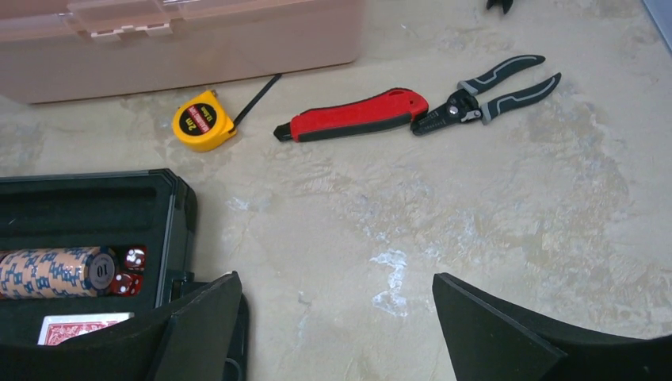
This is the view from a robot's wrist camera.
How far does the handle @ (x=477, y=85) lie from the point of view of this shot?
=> 36.8 cm
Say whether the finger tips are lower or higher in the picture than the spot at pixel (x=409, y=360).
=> higher
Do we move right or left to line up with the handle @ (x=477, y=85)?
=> right
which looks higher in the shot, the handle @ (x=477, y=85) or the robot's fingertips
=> the handle @ (x=477, y=85)
